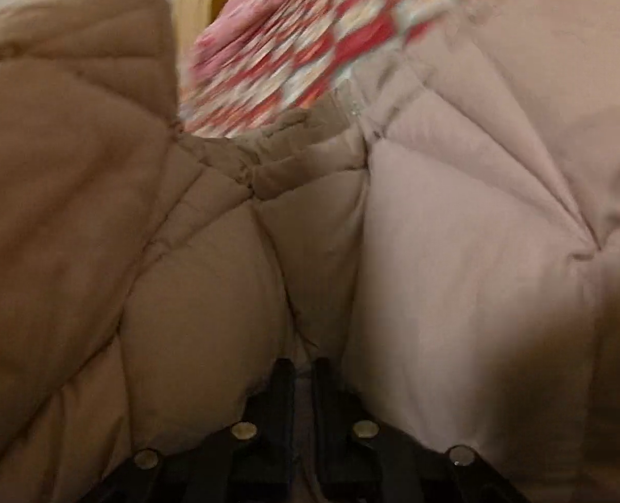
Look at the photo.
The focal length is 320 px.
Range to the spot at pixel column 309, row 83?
~13.7 in.
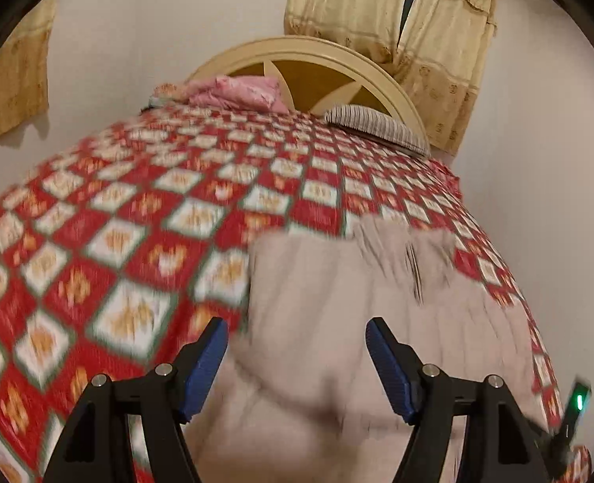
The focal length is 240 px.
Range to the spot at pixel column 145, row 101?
~58.6 in.
